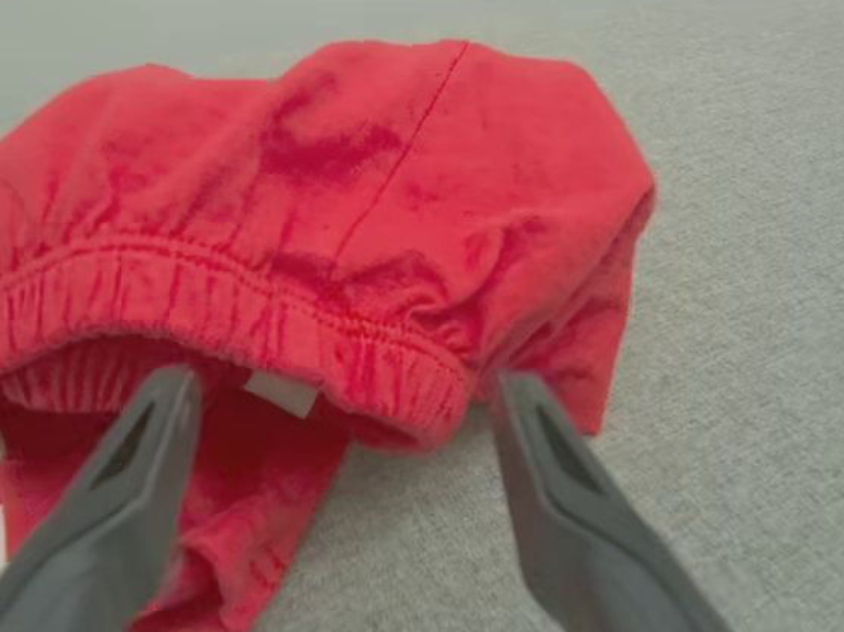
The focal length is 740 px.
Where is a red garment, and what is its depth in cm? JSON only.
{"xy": [352, 223], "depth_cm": 14.8}
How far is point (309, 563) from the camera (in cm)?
17.0
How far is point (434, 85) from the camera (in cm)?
17.3
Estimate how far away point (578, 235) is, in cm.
15.4
